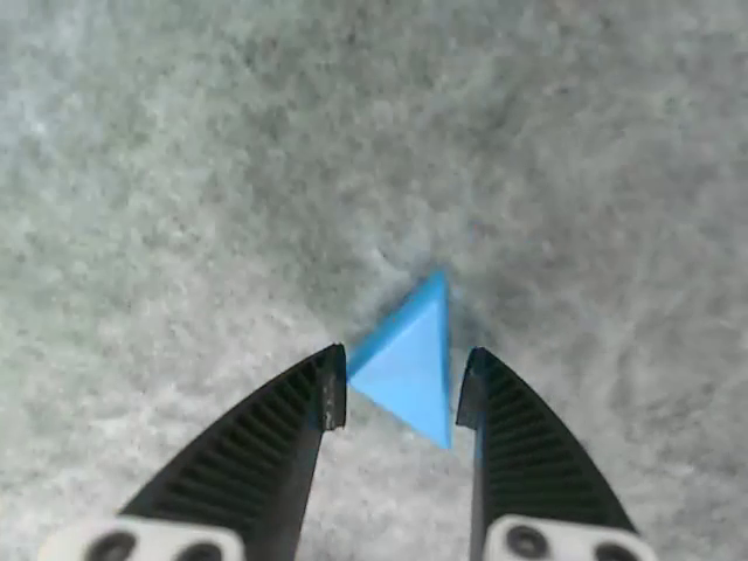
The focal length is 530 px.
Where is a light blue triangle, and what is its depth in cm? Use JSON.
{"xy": [409, 364], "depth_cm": 12.1}
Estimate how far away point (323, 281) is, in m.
0.122
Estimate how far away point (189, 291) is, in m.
0.125
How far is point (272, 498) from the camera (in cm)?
8.3
